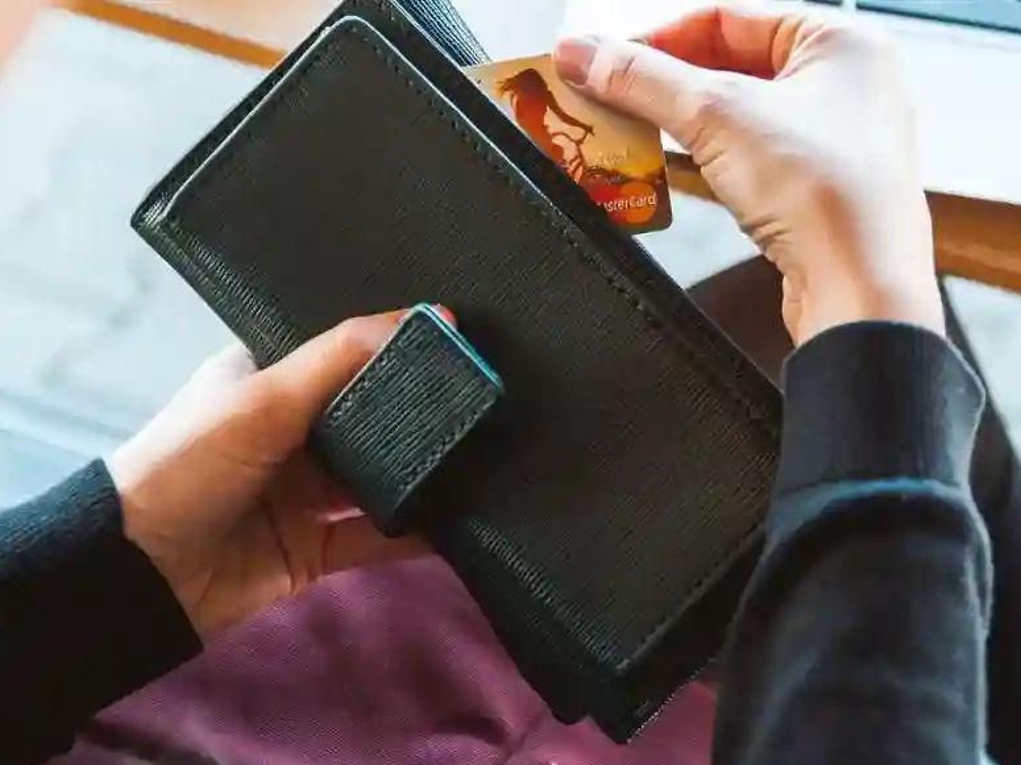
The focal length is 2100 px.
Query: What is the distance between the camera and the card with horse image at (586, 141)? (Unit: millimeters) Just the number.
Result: 652
